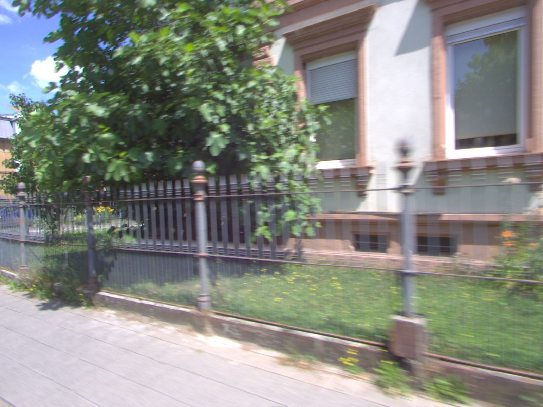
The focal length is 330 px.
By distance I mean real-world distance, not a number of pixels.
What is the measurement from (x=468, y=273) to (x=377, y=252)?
141 cm

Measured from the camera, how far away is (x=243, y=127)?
4492 millimetres

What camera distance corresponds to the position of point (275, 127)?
4.85 metres

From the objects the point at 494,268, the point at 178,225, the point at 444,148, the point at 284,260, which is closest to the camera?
the point at 494,268

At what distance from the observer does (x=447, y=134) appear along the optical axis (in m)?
5.09

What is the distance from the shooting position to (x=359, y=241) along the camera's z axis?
235 inches

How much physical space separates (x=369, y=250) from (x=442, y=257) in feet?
3.86

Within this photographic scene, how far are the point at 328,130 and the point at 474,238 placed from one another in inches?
117

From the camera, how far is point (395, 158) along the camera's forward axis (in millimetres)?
5477

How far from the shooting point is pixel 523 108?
15.6ft

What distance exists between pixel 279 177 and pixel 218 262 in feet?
6.47

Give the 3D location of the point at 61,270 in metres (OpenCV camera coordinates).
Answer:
(-3.61, 1.11, 5.77)

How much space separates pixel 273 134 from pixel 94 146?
2728 mm

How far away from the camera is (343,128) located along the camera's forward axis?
6.42 metres

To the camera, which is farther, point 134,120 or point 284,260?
point 284,260

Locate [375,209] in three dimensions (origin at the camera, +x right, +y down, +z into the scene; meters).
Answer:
(1.76, 0.10, 5.63)

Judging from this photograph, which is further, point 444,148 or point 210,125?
point 444,148

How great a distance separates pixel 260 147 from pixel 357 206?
2186mm

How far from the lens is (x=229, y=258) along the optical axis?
6423mm

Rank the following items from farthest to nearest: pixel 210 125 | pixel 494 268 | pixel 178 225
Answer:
pixel 178 225 > pixel 494 268 > pixel 210 125

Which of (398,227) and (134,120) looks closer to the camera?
(134,120)

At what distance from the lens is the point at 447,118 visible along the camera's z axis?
5091 millimetres

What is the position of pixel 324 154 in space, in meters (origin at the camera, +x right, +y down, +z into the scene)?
(1.06, -0.93, 6.62)
